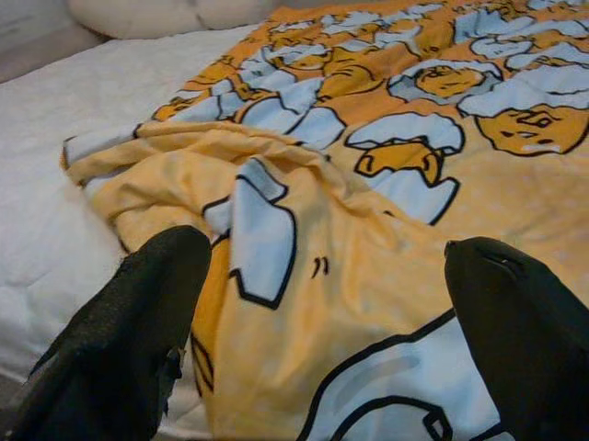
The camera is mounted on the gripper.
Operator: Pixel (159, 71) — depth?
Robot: It's 97.0 centimeters away.
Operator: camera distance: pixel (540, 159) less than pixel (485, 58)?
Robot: Yes.
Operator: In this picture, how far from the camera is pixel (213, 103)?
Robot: Looks like 62.9 centimeters.
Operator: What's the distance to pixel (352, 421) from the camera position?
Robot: Looks like 24.9 centimeters.
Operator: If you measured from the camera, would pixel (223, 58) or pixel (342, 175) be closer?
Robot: Pixel (342, 175) sits closer.
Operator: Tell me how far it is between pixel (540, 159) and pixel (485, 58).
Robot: About 35.8 centimeters apart.
